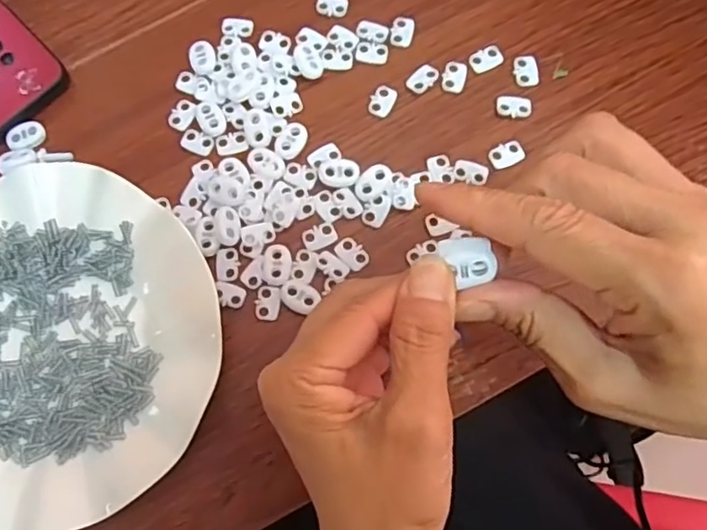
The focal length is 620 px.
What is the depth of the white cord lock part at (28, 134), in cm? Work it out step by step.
Edge pixels: (5, 136), (46, 136)
True size ≈ 2.4 cm
Size in the image = 46 - 5 = 41 px
Depth = focal length × true size / size in the image = 620 × 2.4 / 41 = 36.3 cm
